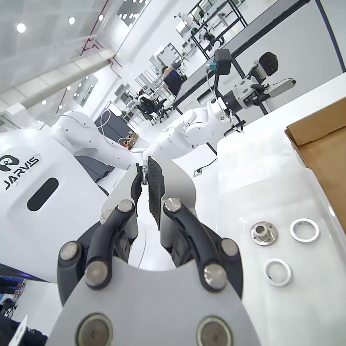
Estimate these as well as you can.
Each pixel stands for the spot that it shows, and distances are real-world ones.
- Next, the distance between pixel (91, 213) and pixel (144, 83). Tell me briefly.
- Best guess: 596.4 cm.
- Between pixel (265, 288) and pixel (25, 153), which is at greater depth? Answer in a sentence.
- Pixel (265, 288) is further.
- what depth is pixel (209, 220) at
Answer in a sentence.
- That's 124.9 cm.
